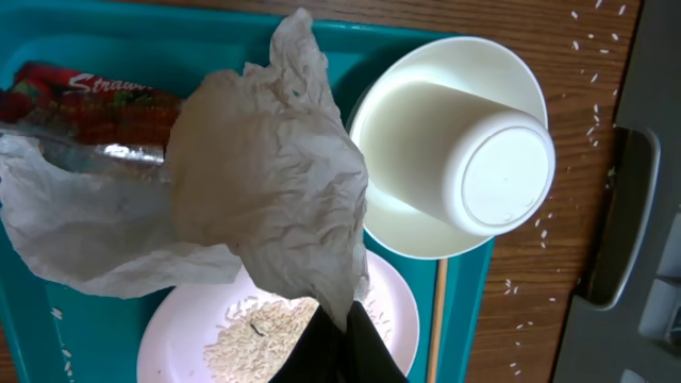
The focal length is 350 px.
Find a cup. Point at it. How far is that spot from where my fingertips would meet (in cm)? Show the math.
Where the fingertips would meet: at (338, 314), depth ~ 9.5 cm
Cup: at (496, 170), depth ~ 14.4 cm
Ahead = object depth - fingertip depth = 14.4 - 9.5 = 4.9 cm
Right of the fingertips ~ 6.6 cm
Down from the fingertips ~ -4.3 cm
Total distance = sqrt(ahead**2 + right**2 + down**2) = sqrt(4.9**2 + 6.6**2 + (-4.3)**2) = 9.3 cm
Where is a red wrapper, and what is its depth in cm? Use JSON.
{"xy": [85, 101], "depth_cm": 14.9}
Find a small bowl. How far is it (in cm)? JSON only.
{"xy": [404, 229], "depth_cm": 19.0}
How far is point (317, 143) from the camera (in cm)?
9.3
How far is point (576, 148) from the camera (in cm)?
26.4
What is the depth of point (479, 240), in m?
0.203
